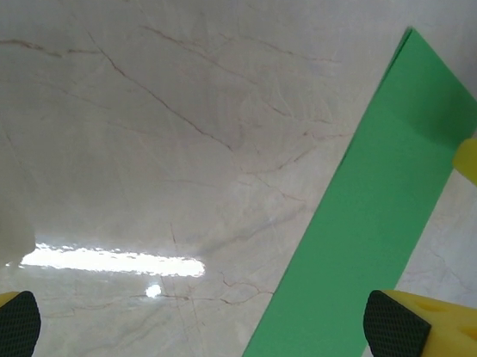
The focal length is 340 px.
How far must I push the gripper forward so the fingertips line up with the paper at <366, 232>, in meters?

0.09 m.

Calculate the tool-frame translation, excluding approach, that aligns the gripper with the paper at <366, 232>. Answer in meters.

Right 0.10 m / down 0.04 m.

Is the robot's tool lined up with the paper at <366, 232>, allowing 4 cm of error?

No.

